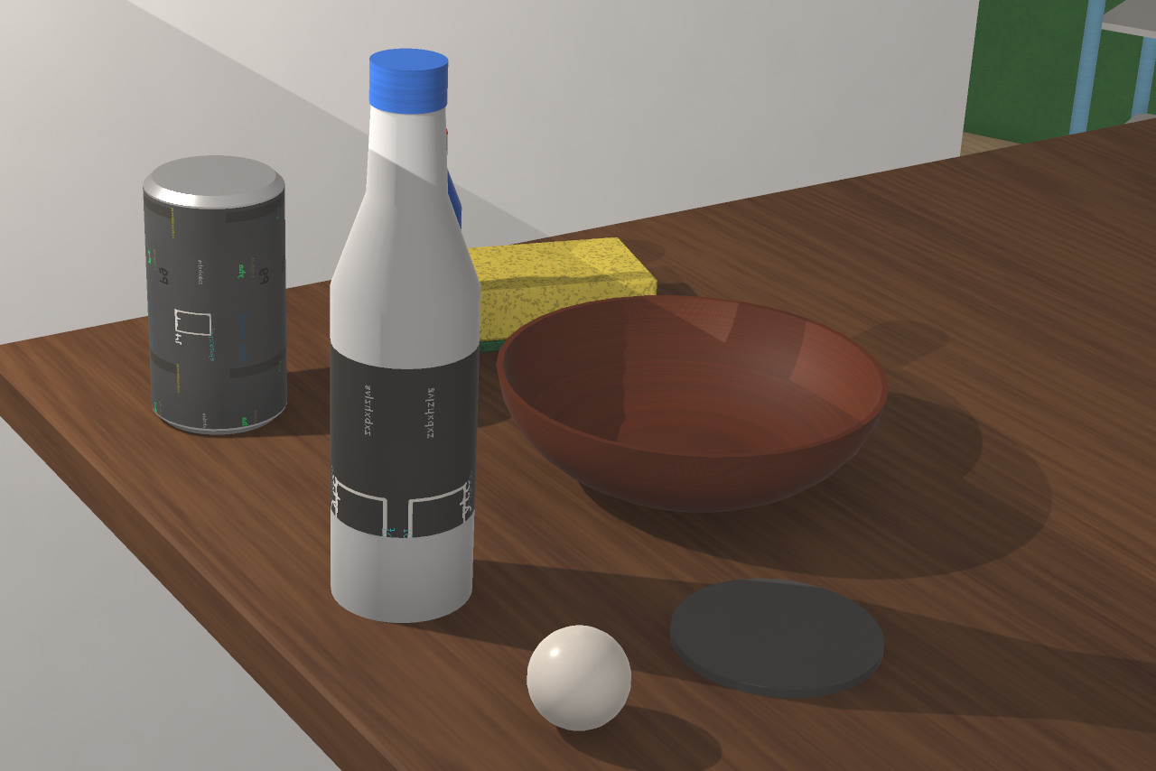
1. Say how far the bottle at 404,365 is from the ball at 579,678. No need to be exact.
~14 cm
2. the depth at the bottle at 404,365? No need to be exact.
~84 cm
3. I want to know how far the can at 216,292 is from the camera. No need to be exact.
~101 cm
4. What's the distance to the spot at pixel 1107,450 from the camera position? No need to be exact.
~107 cm
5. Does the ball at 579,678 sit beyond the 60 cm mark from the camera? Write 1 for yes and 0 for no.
1
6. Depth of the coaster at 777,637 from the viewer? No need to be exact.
~89 cm
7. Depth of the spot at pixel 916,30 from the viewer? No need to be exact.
~182 cm
